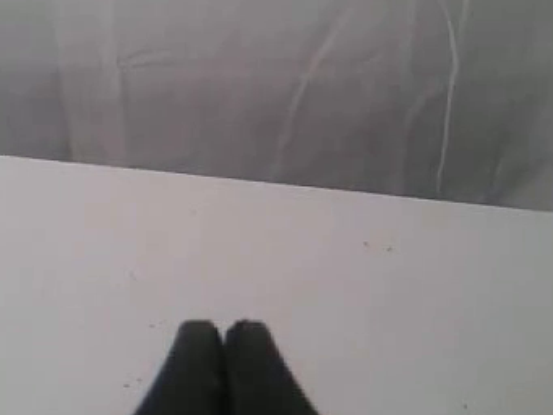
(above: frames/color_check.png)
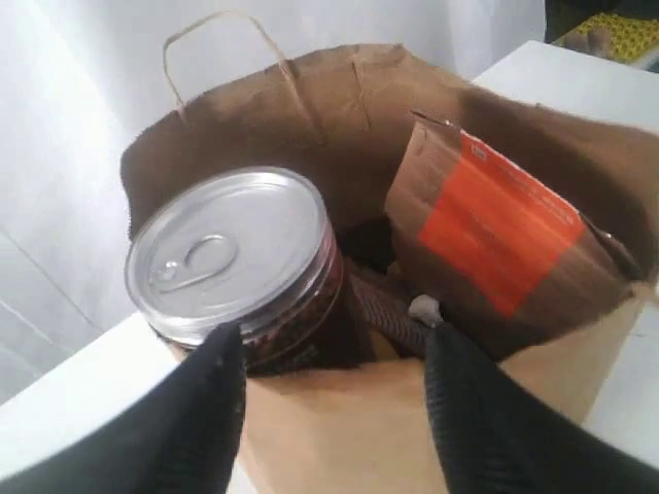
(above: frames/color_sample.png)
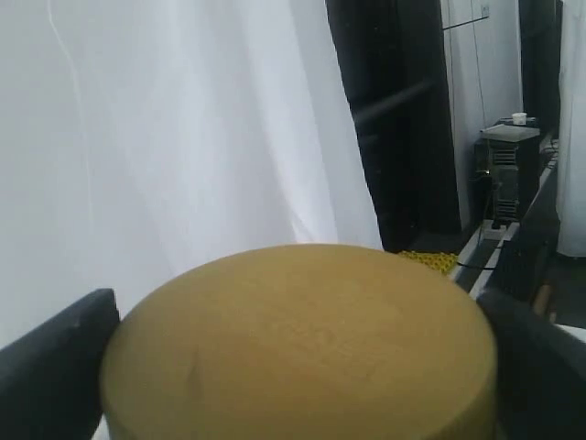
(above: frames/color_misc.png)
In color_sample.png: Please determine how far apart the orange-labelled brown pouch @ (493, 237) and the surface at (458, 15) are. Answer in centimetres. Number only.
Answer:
57.2
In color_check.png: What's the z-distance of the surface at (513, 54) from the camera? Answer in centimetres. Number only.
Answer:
73.3
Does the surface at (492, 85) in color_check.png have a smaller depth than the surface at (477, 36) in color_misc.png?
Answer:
Yep
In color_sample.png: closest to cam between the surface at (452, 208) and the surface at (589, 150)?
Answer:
surface at (589, 150)
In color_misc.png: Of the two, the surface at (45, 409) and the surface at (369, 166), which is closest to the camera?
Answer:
surface at (45, 409)
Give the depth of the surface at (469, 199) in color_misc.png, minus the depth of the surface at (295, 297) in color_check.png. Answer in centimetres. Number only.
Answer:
173.0
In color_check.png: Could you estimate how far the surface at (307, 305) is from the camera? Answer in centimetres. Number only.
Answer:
58.1
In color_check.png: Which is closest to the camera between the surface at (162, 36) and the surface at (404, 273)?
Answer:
surface at (404, 273)
